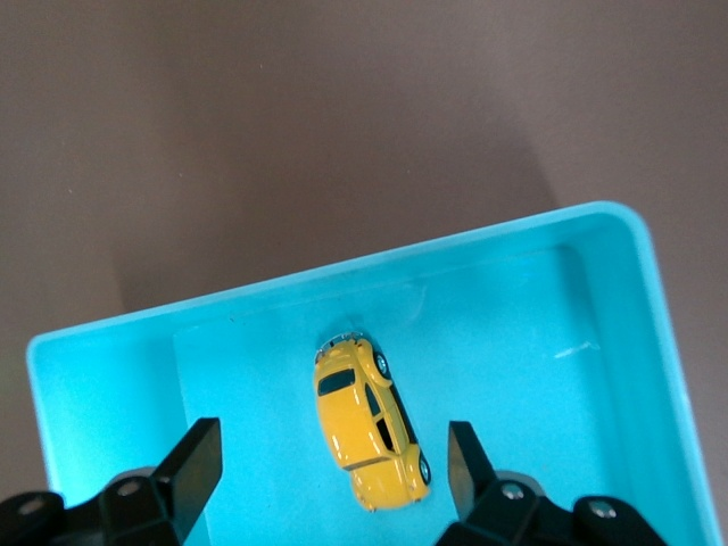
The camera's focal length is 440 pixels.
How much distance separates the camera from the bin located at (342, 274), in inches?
9.0 in
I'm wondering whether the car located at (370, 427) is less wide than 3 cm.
no
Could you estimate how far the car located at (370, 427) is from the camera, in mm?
255 mm
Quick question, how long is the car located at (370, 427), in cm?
10.9 cm
